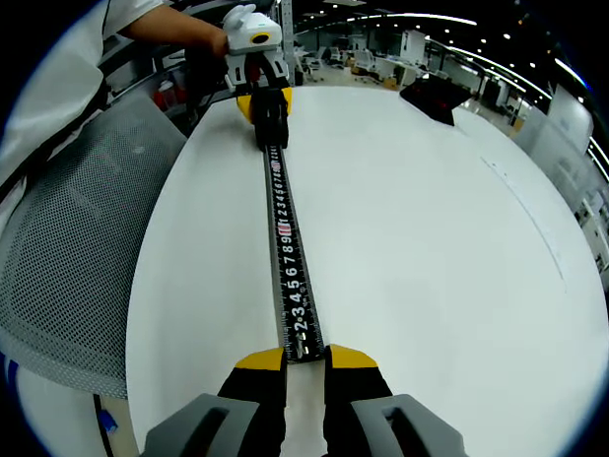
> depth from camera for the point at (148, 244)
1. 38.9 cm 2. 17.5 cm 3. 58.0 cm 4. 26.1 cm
2
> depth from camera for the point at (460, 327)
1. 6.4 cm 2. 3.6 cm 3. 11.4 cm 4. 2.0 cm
3
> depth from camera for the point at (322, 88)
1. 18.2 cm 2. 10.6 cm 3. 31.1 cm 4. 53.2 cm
4
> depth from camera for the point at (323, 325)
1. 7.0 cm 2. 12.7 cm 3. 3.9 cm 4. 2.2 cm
2
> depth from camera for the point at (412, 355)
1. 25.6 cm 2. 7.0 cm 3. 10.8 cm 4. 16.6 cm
3
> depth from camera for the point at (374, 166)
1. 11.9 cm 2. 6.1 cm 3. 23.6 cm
3
